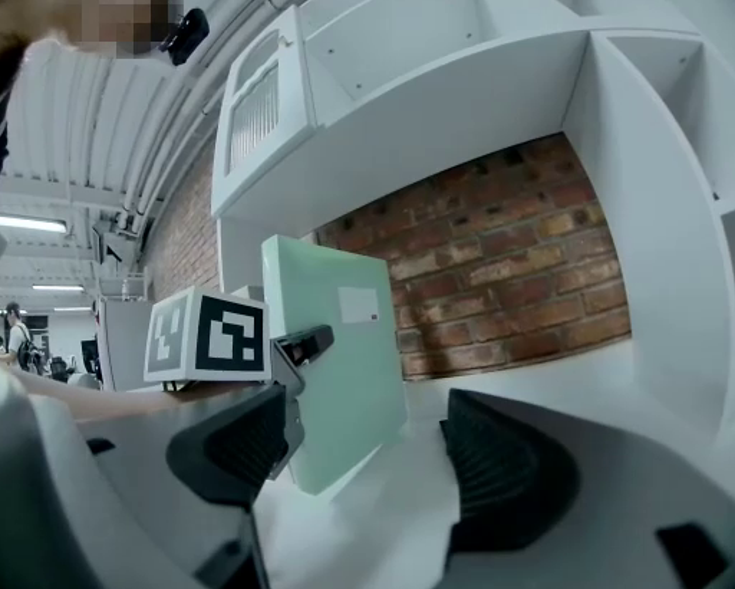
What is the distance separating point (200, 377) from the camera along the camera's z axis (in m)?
0.11

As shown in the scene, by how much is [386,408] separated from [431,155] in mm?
460

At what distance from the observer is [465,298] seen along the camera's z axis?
0.46m

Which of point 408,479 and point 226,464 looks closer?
point 226,464

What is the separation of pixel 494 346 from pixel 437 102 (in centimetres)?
46.5

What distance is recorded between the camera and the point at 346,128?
0.861 ft

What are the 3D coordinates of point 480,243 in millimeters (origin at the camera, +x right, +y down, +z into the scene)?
(249, -111, 442)

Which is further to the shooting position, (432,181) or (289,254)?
(432,181)

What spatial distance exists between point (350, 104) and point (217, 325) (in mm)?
307

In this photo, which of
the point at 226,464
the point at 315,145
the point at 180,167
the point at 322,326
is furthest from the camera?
the point at 180,167

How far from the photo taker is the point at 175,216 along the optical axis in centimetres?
143.9

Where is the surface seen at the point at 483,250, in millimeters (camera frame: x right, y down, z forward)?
(254, -94, 439)

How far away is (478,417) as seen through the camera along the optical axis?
0.06 metres

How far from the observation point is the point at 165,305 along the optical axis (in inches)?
4.93

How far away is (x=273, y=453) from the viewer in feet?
0.25

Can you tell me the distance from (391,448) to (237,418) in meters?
0.38

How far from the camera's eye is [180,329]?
11.3cm

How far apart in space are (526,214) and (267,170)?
20.30 inches

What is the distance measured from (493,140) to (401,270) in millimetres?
347

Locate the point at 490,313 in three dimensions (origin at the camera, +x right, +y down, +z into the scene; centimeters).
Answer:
(26.5, 4.3, 43.6)

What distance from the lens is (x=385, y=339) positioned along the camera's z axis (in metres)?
0.36

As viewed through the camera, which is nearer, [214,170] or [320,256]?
[320,256]

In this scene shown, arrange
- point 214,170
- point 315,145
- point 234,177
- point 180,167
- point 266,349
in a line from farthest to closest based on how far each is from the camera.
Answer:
point 180,167, point 214,170, point 234,177, point 315,145, point 266,349
